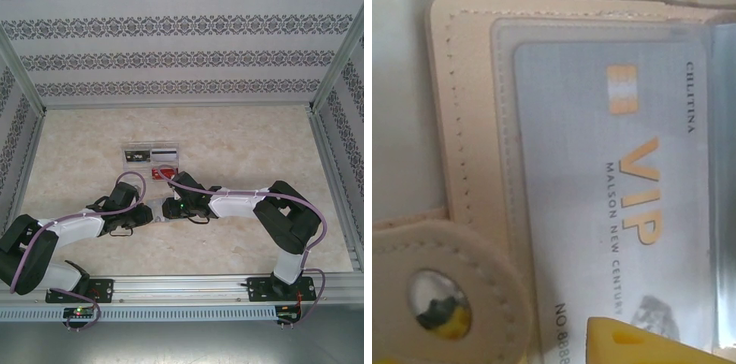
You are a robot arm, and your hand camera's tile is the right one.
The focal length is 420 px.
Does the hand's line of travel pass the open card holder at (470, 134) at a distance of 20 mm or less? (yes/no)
no
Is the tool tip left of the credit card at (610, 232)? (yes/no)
yes
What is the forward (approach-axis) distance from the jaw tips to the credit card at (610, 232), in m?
approx. 0.016 m
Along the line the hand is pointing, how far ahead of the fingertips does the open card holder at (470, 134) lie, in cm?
approx. 1.4 cm
